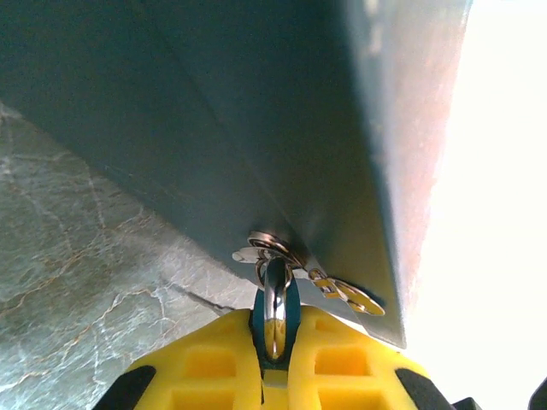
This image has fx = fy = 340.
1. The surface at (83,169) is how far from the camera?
Maybe 8.4cm.
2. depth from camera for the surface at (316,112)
3.9cm or so.
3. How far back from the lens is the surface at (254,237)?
It's about 8.3cm away.
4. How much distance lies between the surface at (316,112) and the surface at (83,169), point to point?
Around 7.0cm.
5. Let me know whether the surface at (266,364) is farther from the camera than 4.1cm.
yes
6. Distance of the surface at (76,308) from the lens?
About 9.2cm from the camera.
